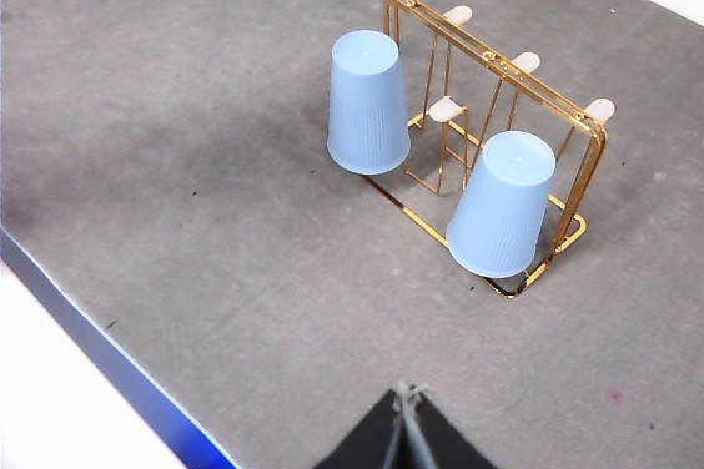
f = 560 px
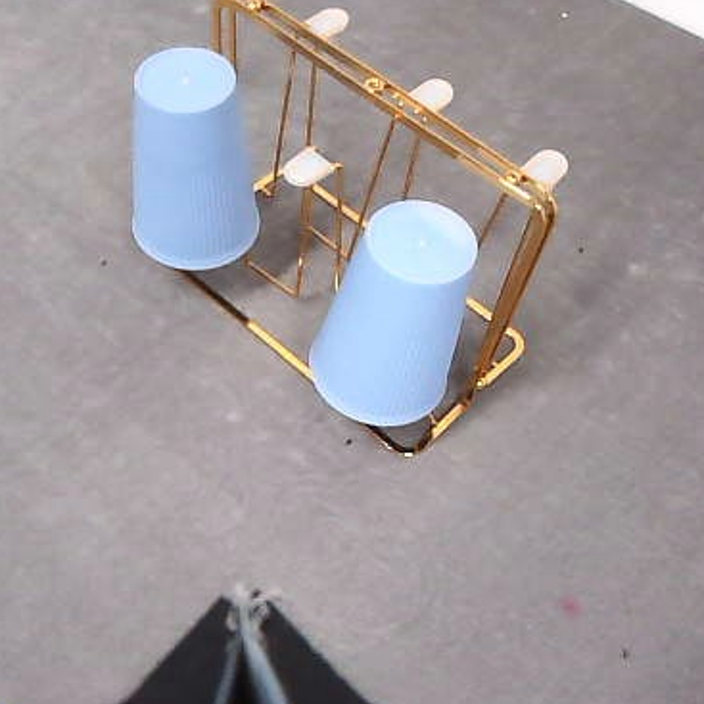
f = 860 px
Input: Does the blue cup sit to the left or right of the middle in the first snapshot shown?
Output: Right.
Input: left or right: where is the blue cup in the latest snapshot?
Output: Left.
